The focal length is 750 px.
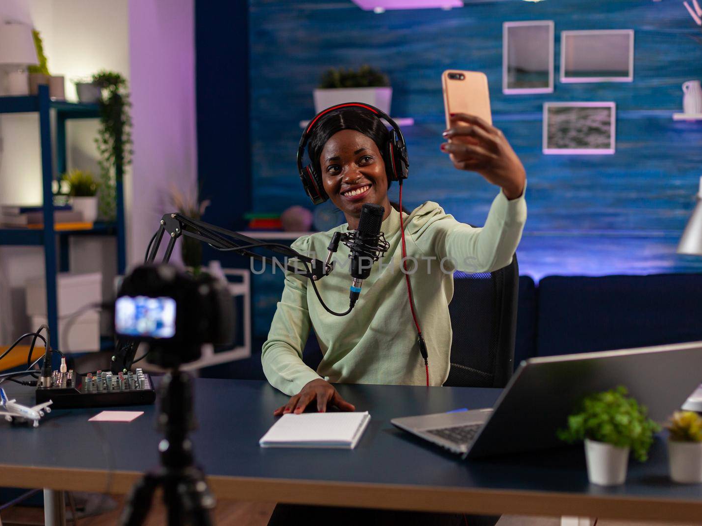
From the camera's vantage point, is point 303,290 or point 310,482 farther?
point 303,290

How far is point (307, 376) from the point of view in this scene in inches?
56.8

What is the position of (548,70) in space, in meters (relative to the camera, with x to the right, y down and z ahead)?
(0.99, -0.97, 3.74)

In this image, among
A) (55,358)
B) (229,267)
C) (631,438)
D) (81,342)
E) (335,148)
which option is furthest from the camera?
(229,267)

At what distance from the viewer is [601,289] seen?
3.19m

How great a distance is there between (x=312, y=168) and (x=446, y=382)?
2.07 ft

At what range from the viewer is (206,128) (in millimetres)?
4365

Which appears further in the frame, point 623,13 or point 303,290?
point 623,13

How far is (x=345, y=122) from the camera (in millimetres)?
1677

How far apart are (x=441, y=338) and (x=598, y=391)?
691mm

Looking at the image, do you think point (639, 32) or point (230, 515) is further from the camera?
point (639, 32)

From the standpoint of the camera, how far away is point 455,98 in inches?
42.8

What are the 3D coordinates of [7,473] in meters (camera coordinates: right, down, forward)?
(-0.49, 0.30, 1.07)

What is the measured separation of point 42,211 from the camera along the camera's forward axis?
10.2ft

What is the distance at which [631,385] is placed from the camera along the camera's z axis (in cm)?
103

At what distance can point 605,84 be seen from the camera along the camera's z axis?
3704 millimetres

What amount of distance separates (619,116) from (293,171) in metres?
1.73

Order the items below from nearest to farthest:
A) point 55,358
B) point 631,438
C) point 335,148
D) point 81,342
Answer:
point 631,438
point 335,148
point 55,358
point 81,342

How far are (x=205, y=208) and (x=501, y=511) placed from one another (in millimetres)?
3600

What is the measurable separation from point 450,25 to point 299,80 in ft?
2.83

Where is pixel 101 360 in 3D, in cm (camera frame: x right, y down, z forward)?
(-106, 41, 320)

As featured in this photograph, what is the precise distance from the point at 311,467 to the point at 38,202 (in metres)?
2.90

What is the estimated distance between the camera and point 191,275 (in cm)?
83
